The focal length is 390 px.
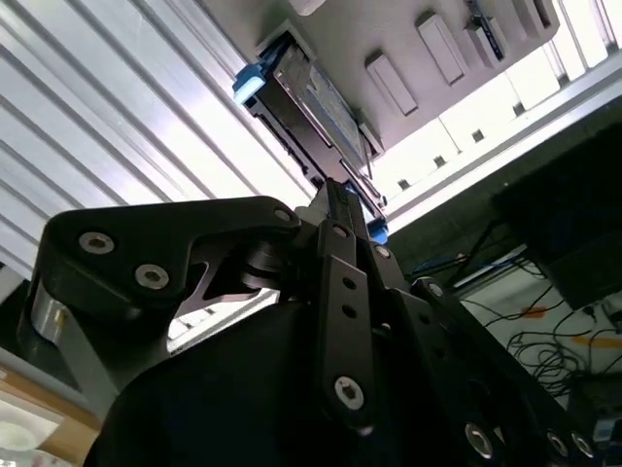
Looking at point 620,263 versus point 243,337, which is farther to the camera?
point 620,263

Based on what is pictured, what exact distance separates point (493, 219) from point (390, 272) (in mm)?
1343

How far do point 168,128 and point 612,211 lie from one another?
105.9 cm

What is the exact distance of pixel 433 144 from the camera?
0.356m

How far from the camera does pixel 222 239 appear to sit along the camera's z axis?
0.096 m

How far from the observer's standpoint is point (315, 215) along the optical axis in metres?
0.139

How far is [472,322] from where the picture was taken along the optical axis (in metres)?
0.111

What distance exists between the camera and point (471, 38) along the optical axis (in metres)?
0.294

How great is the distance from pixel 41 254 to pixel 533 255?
1188mm

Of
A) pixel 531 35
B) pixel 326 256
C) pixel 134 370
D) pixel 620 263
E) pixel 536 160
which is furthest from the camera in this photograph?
pixel 536 160

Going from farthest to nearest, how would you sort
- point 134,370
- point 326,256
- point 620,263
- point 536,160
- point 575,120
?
point 536,160
point 620,263
point 575,120
point 326,256
point 134,370

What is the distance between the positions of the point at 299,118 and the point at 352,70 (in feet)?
0.482

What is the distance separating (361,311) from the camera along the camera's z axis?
87 mm

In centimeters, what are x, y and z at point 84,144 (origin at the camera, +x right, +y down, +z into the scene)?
(-21.4, -8.3, 36.2)

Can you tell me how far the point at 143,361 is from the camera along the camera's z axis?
0.234 ft

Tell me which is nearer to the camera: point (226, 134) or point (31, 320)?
point (31, 320)

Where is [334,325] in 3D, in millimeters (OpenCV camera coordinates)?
(5, 19, 78)

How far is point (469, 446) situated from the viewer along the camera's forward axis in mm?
64

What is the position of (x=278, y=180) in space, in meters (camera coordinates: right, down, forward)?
(-0.031, -0.050, 0.380)

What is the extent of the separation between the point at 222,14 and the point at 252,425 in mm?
318

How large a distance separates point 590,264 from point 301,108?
106.5 centimetres

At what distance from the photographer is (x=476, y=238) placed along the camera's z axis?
4.447 feet

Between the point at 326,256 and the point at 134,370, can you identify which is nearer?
the point at 134,370
